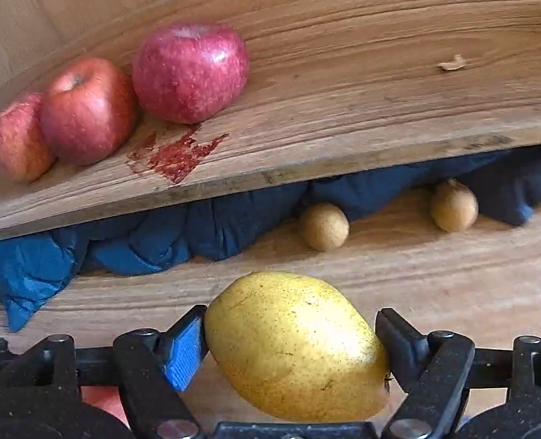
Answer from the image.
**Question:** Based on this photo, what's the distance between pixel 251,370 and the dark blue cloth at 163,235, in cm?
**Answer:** 14.9

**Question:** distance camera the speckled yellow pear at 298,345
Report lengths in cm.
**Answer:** 11.1

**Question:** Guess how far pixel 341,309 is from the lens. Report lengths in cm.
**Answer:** 12.2

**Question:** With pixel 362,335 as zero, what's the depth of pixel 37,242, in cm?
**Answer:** 13.4

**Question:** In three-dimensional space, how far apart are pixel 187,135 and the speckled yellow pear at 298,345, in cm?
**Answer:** 15.7

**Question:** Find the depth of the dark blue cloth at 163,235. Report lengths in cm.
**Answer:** 24.5

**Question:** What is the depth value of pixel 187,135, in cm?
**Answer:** 22.8

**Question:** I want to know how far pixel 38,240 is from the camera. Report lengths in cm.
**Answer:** 25.0

